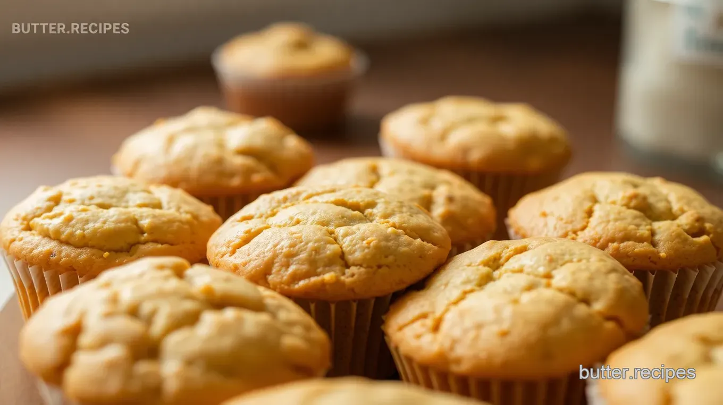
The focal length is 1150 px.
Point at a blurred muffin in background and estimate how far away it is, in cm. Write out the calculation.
Position in the image: (215, 157)
Endpoints: (116, 154), (312, 160)
Size in the image = √((312 − 116)² + (160 − 154)²) = 196 px
Actual size ≈ 7.5 cm
Depth = focal length × actual size / size in the image = 1150 × 7.5 / 196 = 44.0 cm
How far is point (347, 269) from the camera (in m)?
0.337
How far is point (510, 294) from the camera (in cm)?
32.2
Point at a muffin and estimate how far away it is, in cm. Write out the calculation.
Position in the image: (334, 260)
Endpoints: (221, 226), (423, 278)
Size in the image = √((423 − 221)² + (278 − 226)²) = 209 px
Actual size ≈ 6.3 cm
Depth = focal length × actual size / size in the image = 1150 × 6.3 / 209 = 34.7 cm
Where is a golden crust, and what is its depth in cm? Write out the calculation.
Position in the image: (520, 312)
Endpoints: (384, 327), (644, 296)
Size in the image = √((644 − 384)² + (327 − 296)²) = 262 px
Actual size ≈ 7.3 cm
Depth = focal length × actual size / size in the image = 1150 × 7.3 / 262 = 32.0 cm
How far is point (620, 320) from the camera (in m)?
0.317
